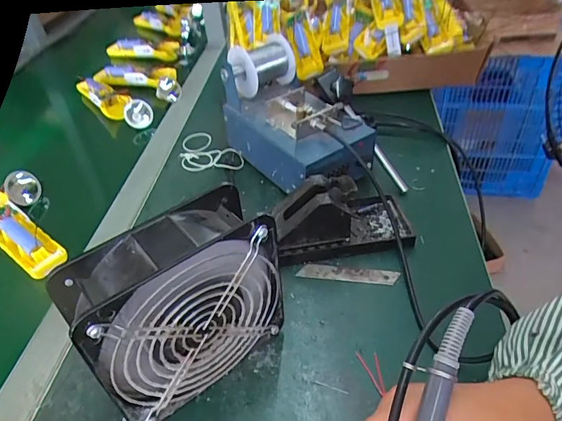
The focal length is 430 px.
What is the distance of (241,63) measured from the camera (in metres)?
0.558

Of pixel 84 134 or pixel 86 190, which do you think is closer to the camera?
pixel 84 134

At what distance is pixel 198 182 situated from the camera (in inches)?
23.17

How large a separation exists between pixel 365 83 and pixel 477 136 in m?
0.972

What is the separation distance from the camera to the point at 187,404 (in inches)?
13.81

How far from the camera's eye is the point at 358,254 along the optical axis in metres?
0.459

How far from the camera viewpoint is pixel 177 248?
277mm

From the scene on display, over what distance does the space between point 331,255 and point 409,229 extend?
94 mm

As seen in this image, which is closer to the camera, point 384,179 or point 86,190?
point 384,179

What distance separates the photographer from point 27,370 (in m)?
0.370

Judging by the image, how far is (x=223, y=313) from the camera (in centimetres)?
31.8

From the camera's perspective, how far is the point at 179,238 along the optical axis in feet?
0.933

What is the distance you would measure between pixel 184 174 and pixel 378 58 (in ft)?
1.298

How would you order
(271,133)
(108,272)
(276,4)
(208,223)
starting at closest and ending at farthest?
(108,272)
(208,223)
(271,133)
(276,4)

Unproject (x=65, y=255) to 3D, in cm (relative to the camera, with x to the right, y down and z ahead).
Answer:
(-24.3, 5.1, 48.2)

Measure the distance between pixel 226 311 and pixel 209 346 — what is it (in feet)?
0.104

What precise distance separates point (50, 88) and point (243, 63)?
790mm

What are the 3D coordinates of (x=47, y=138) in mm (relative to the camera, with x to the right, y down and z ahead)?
(-661, -206, 1213)

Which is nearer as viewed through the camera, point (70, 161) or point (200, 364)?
point (200, 364)

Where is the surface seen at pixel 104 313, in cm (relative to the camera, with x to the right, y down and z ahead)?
(-10.4, 6.1, 25.1)

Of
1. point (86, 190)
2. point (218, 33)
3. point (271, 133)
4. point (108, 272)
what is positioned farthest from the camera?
point (86, 190)

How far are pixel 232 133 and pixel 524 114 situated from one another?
50.31 inches

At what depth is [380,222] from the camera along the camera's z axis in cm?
49.5
